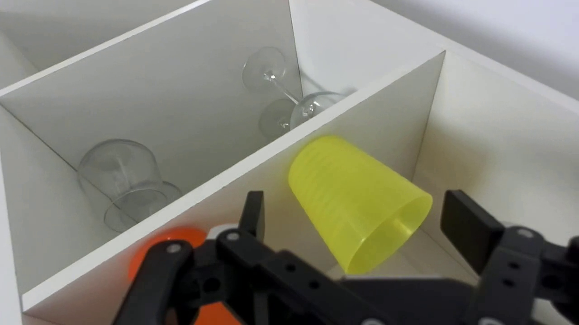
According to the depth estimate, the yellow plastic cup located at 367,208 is 8 inches from the camera.
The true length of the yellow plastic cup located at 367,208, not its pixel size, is 4 inches.
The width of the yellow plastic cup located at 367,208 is 3 inches.
